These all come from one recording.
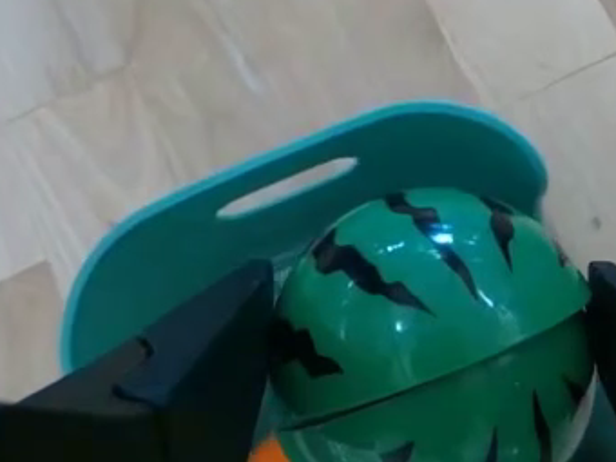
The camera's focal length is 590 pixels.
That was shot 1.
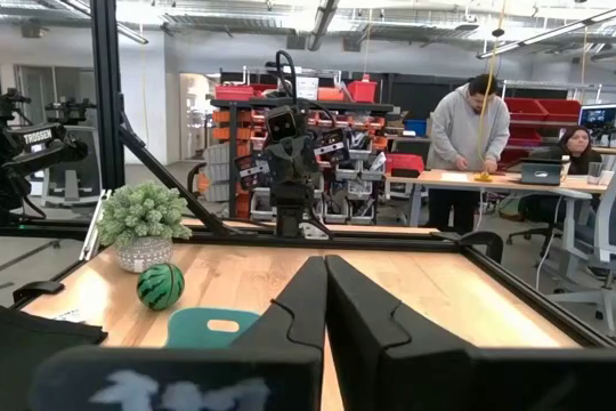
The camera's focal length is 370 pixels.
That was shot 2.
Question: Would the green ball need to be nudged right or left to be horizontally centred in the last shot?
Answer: Right

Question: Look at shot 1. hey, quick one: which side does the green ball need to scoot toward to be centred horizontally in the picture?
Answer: Left

